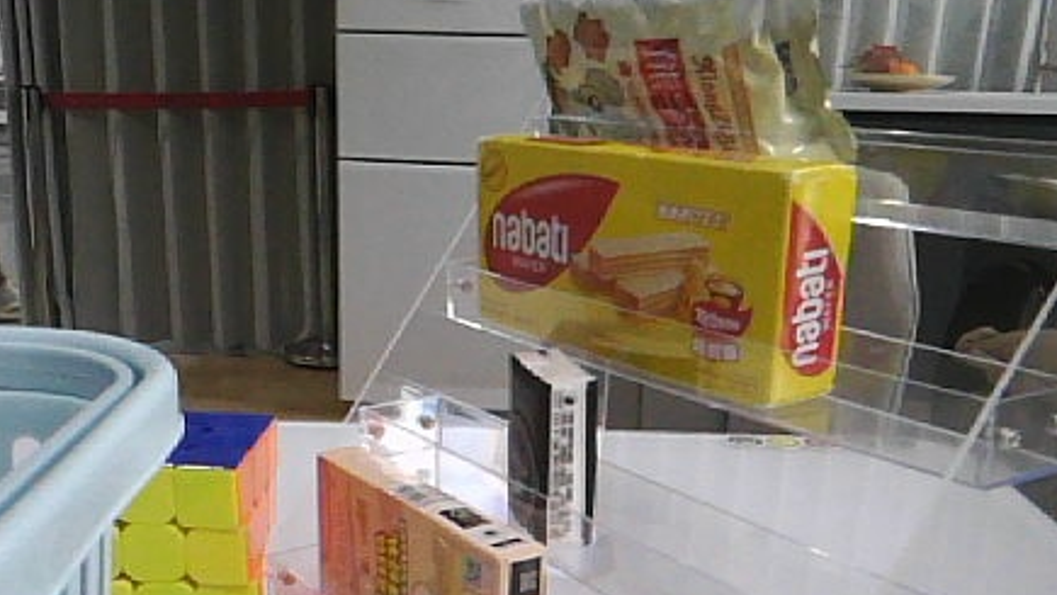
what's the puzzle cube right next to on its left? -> it's next to a light blue plastic basket, which partly covers it.
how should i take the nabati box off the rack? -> grip it gently by its sides so the carton doesn't get crushed, and lift it up clear of the clear front lip before pulling it out.
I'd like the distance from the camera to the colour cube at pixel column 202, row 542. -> It's about 56.3 cm away.
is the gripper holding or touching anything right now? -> no gripper fingers can be seen, and nothing in view looks like it's being held.
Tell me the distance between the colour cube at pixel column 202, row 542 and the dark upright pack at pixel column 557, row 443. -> roughly 18.1 cm
